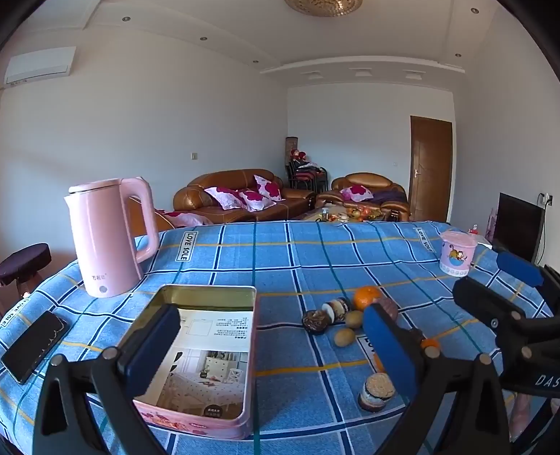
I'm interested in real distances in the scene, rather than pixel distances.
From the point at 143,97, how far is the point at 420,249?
9.056 feet

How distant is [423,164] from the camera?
3.48 meters

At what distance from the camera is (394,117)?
347.0 centimetres

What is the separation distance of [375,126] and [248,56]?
2.63 meters

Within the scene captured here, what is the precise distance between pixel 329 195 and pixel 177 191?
89.50 inches

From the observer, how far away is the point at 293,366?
213 millimetres

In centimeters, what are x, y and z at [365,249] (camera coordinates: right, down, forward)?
(20.1, 4.9, 49.0)

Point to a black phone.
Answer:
(34, 346)

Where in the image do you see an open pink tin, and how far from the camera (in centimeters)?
[204, 357], 21.9 centimeters

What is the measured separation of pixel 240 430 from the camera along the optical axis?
0.12 meters

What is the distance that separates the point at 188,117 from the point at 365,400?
10.022 ft

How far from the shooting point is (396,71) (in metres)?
2.74

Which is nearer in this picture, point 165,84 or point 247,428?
point 247,428

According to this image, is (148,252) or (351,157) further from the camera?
(351,157)

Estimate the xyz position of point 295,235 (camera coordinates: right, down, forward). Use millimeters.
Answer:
(37, 19, 515)

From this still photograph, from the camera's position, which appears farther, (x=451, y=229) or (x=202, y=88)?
(x=202, y=88)

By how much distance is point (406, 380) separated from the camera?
5.9 cm

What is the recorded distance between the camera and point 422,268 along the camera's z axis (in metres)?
0.42

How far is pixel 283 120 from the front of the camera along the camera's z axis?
431.6 cm
